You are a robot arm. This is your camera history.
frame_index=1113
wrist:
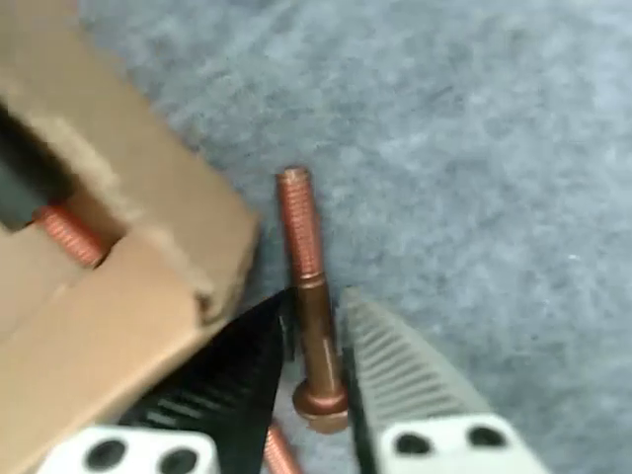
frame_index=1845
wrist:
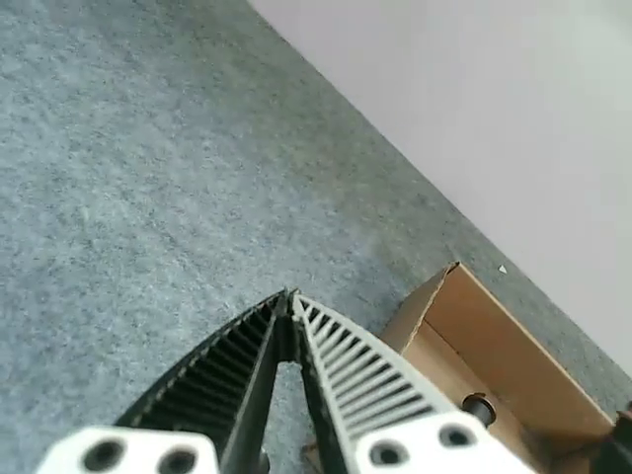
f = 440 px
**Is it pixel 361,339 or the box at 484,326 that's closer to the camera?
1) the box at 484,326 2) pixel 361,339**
2

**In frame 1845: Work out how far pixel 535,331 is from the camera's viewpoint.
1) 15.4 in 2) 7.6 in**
1

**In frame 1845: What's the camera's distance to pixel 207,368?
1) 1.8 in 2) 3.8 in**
2

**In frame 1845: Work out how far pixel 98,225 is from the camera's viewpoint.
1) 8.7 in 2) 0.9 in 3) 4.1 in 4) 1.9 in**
1

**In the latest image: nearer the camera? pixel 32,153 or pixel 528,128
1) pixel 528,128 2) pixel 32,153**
2

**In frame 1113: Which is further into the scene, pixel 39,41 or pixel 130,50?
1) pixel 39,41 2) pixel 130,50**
2

